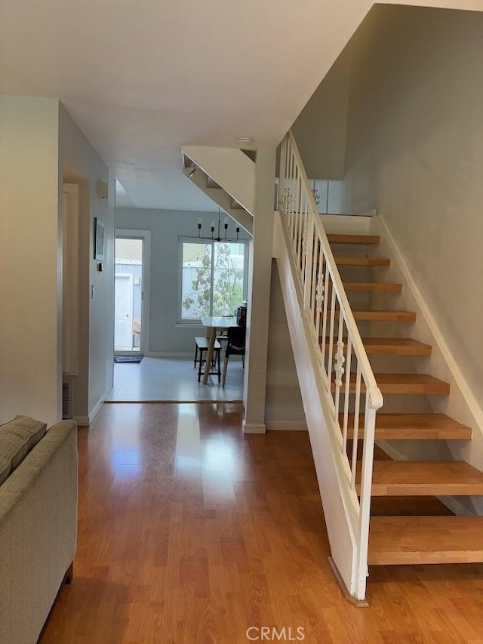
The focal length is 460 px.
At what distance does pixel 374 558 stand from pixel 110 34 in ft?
8.49

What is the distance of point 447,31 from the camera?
9.59ft

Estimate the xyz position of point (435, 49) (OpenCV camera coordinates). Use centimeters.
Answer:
(129, -181, 308)

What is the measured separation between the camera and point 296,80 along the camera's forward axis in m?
2.52

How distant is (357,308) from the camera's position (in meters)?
4.00

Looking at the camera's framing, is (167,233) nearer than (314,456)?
No

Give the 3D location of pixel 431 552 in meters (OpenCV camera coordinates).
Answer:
(0.81, 0.99, 1.99)

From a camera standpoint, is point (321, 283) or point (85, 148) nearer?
point (321, 283)

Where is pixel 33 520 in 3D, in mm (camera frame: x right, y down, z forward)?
(-636, 607, 1418)

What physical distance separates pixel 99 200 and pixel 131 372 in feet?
9.33

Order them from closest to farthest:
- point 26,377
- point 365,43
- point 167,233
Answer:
point 26,377 → point 365,43 → point 167,233

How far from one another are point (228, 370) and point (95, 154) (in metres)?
3.84

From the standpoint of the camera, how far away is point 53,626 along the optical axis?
5.69ft

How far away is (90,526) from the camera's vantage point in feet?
7.98

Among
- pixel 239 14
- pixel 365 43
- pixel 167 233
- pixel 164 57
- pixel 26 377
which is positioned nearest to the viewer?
pixel 239 14

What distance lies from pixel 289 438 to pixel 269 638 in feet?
7.48

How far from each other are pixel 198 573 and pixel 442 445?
5.49 feet

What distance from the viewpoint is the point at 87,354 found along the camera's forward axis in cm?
400

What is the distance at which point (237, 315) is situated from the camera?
7047mm

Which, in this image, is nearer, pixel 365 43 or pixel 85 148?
pixel 85 148

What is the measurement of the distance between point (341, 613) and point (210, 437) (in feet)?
7.00

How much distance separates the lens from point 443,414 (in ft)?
9.00

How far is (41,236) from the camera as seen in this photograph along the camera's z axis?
116 inches
